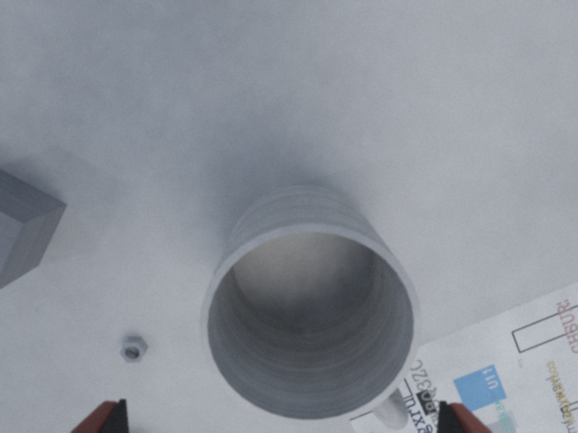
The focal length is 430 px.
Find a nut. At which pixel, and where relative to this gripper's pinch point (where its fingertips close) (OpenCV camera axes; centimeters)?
[131,354], offset (-9.0, 2.4, 13.2)

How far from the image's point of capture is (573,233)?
23.8 cm

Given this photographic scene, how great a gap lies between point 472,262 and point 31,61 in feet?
0.838

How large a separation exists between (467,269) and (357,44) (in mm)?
136

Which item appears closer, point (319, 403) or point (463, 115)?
point (319, 403)

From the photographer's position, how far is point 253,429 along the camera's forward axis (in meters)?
0.267

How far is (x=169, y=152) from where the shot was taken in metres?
0.226

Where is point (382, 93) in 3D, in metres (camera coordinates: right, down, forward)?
(0.048, -0.063, 0.220)

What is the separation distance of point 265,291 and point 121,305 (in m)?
0.083

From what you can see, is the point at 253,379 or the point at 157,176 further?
the point at 157,176

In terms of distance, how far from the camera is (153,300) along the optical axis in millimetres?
246

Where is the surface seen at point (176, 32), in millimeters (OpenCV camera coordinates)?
(-55, -91, 213)

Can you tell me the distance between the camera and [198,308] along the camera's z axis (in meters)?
0.247

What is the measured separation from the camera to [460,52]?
0.216 metres

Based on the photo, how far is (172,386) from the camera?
0.259 meters

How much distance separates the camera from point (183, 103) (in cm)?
22.1

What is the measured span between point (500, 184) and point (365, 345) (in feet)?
0.375

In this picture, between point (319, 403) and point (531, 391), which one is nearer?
point (319, 403)
